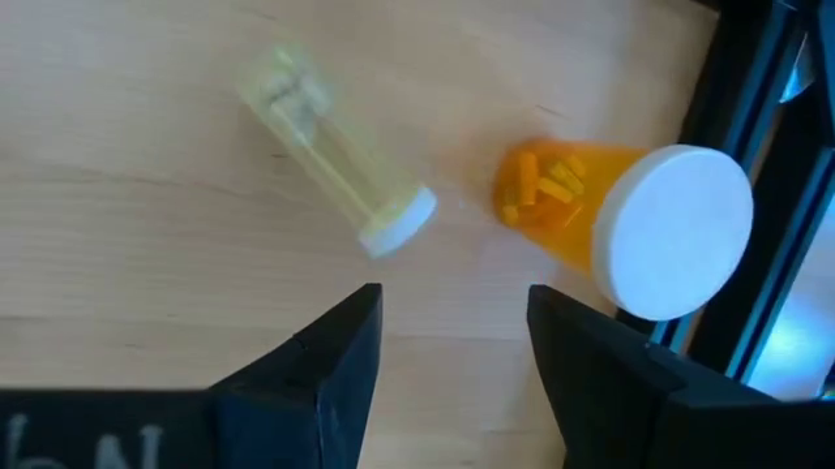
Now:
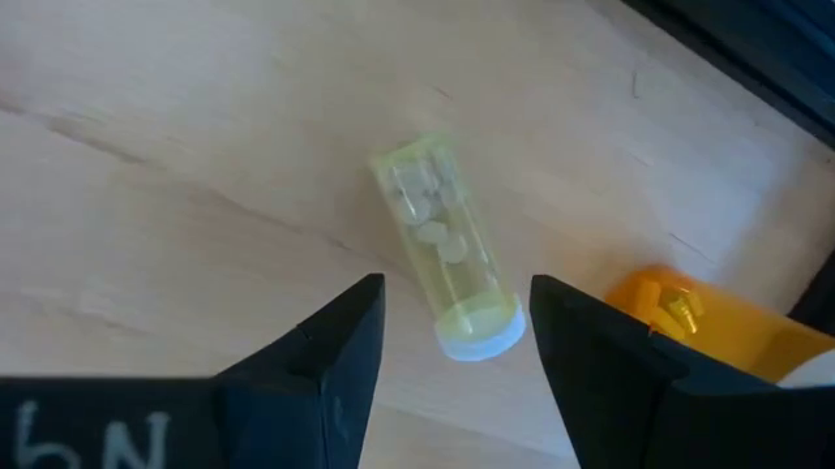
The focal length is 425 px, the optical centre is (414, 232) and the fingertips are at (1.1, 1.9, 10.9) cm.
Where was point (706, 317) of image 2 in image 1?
[588, 175]
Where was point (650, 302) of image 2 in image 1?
[532, 174]
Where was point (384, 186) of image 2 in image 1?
[259, 114]
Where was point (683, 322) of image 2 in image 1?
[569, 186]
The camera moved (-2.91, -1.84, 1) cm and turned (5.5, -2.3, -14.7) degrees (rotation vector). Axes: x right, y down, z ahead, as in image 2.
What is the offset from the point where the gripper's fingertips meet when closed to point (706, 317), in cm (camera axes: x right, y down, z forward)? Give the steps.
Same point in image 1: (588, 175)
Lens distortion: small
Without the rotation = (588, 175) rotated by (-5.5, 2.3, 14.7) degrees = (611, 264)
Parallax in x = 611 - 706 = -95 px
Pixels from centre = 611 - 414 = 197 px
Depth = (focal length * move right - pixels from centre * move ahead) / parallax = (425 * (-2.91) - 197 * 1) / (-95) = (-1236.75 - 197) / (-95) = -1433.75 / (-95) = 15.1 cm
Right of the camera ≈ 10.5 cm
Down from the camera ≈ 3.1 cm
From the fingertips = (right, down, depth) - fingertips = (10.5, 3.1, 15.1) - (1.1, 1.9, 10.9) = (9.4, 1.2, 4.2) cm
Between the fingers? no
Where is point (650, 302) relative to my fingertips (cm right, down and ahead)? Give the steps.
Same point in image 1: (532, 174)
Lens distortion: small
Without the rotation = (532, 174) rotated by (-5.5, 2.3, 14.7) degrees = (556, 248)
Parallax in x = 556 - 650 = -94 px
Pixels from centre = 556 - 414 = 142 px
Depth = (focal length * move right - pixels from centre * move ahead) / parallax = (425 * (-2.91) - 142 * 1) / (-94) = (-1236.75 - 142) / (-94) = -1378.75 / (-94) = 14.7 cm
Right of the camera ≈ 8.3 cm
Down from the camera ≈ 2.5 cm
From the fingertips = (right, down, depth) - fingertips = (8.3, 2.5, 14.7) - (1.1, 1.9, 10.9) = (7.2, 0.6, 3.8) cm
Between the fingers? no
